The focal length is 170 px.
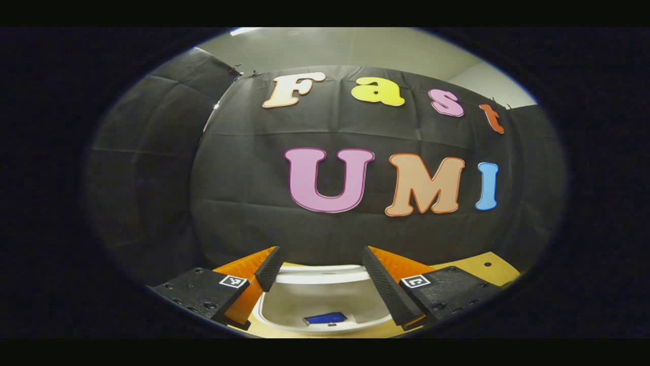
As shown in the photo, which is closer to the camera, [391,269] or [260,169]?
[391,269]

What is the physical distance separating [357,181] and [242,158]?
0.463 metres

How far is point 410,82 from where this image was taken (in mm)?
531

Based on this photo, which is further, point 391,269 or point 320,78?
point 320,78

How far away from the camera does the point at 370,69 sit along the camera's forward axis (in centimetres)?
56.7

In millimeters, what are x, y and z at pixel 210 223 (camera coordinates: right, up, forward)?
(-514, -200, 569)

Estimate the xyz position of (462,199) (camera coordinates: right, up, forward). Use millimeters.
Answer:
(565, -66, 475)

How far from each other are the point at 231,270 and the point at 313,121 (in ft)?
1.946

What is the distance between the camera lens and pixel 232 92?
608mm

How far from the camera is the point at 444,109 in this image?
1.620ft

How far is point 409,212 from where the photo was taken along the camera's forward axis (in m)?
0.533

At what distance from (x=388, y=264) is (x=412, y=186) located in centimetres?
49.8

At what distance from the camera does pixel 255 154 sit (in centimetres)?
58.6

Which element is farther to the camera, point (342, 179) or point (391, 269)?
point (342, 179)

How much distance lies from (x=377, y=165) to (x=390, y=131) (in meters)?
0.158

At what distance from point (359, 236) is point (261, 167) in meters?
0.481

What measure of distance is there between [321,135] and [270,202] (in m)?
0.341

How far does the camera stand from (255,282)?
3.19 inches

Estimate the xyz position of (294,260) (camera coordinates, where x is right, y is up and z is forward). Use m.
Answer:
(-0.126, -0.359, 0.592)

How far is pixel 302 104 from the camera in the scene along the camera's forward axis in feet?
1.890

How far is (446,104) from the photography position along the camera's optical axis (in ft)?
1.617
